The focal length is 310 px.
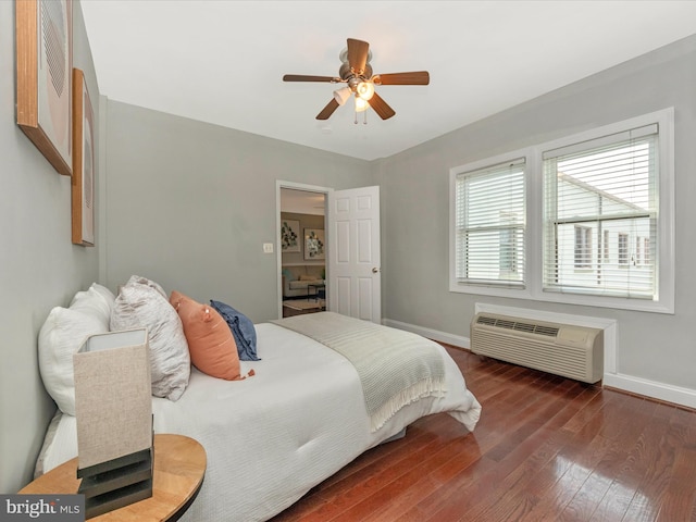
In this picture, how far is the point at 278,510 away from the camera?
127cm

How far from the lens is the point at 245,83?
8.89 feet

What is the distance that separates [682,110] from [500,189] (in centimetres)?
140

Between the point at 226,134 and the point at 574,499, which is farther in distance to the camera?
the point at 226,134

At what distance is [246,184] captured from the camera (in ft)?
12.1

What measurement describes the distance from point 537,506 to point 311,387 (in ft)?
3.82

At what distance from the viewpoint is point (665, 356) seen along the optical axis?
7.66ft

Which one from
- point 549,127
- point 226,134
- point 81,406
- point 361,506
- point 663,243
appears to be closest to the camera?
point 81,406

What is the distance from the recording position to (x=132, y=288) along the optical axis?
4.25ft

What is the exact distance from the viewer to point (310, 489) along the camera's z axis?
149cm

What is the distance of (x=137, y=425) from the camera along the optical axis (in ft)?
2.43

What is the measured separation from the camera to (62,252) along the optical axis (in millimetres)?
1376

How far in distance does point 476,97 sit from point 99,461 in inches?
140

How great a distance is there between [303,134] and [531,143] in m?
2.52

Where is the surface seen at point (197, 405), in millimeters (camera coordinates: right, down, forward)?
(-589, 564, 1203)

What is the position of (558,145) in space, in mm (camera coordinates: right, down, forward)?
(1950, -1073, 2850)

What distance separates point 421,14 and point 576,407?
295 centimetres

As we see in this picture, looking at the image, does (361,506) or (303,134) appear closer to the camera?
(361,506)

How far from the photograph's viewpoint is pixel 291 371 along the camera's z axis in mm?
1515

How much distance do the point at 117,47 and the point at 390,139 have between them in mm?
2867

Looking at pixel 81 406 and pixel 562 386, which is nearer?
pixel 81 406

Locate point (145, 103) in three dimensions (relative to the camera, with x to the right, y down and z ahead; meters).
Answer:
(-2.00, -1.55, 3.03)

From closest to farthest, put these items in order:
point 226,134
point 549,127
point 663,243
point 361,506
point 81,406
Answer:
point 81,406 → point 361,506 → point 663,243 → point 549,127 → point 226,134
